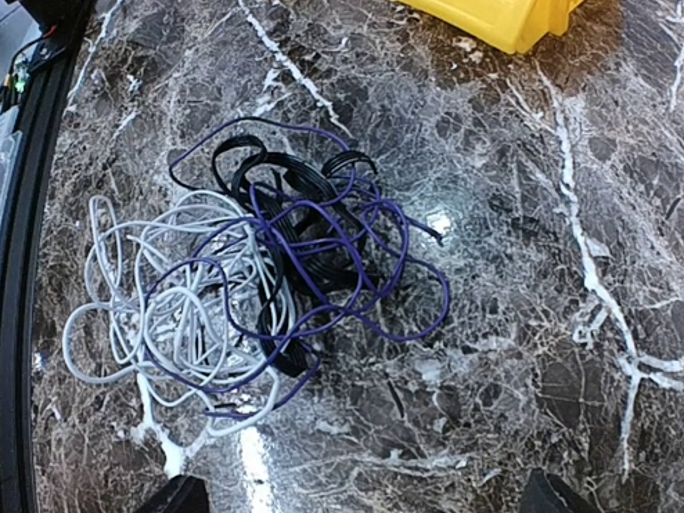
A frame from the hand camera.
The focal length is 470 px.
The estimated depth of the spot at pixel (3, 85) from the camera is 45 cm.
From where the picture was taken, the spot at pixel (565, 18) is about 24 cm away.
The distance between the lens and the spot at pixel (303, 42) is 31 cm.
